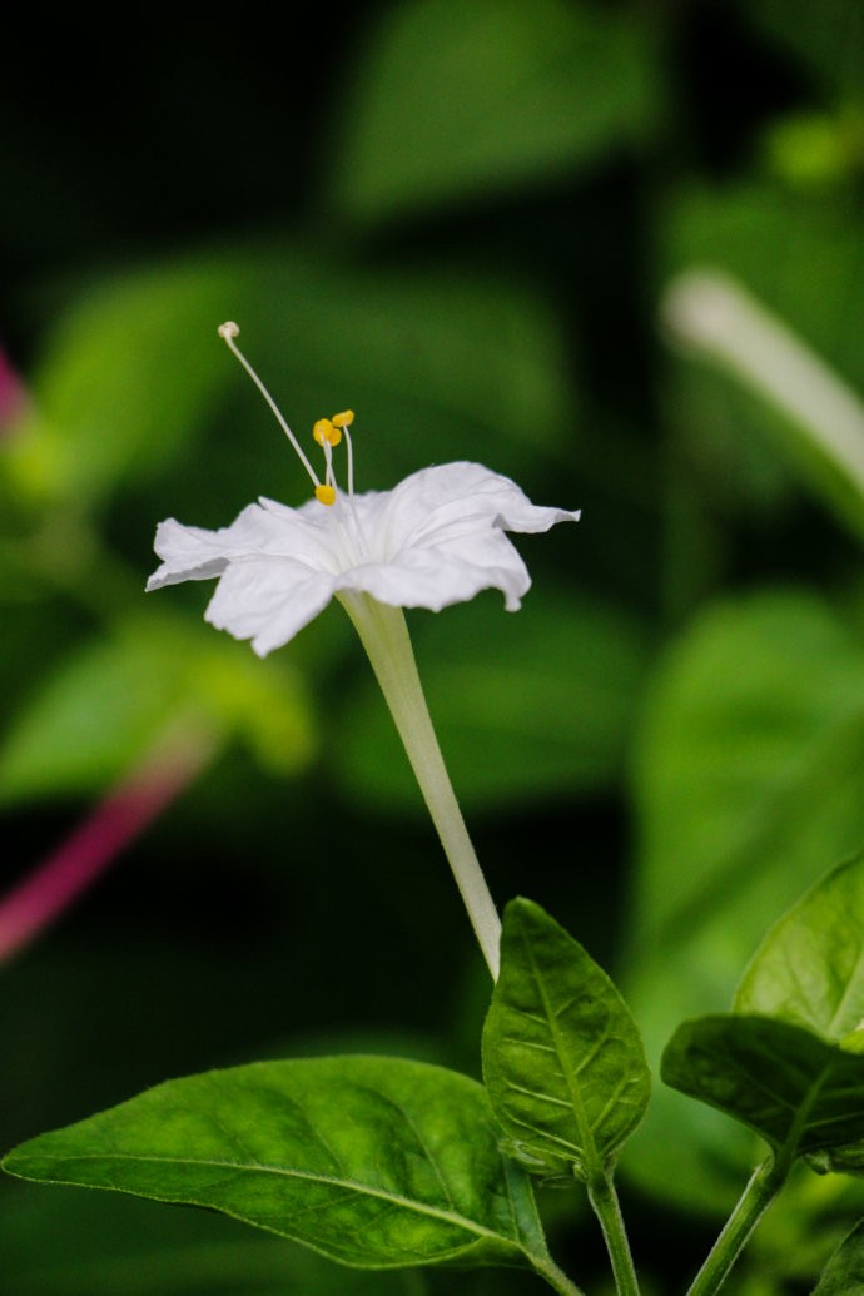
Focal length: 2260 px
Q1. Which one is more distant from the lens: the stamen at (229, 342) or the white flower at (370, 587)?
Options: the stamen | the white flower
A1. the stamen

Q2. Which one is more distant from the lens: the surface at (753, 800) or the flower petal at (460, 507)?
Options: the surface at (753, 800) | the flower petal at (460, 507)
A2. the surface at (753, 800)

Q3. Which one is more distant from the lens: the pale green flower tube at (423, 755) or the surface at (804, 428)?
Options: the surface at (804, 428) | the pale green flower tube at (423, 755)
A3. the surface at (804, 428)

